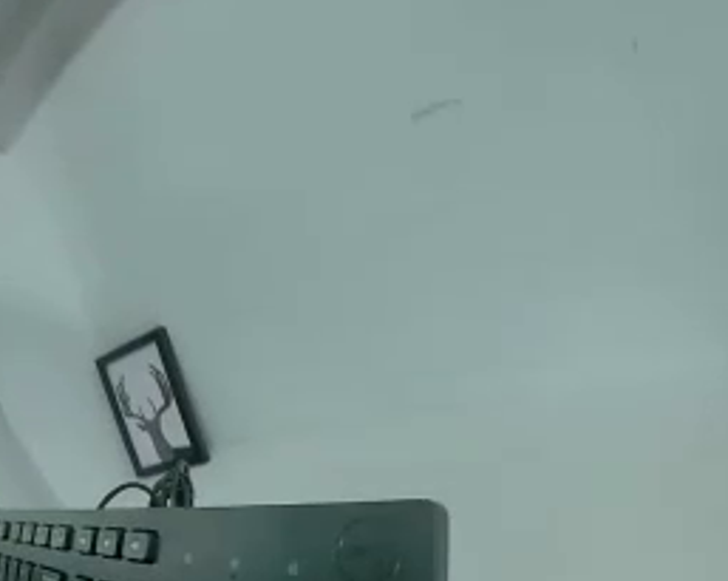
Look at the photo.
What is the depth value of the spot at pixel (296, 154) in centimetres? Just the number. 44.3
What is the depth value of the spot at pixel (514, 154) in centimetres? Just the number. 37.9
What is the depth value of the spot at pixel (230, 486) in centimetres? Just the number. 45.4
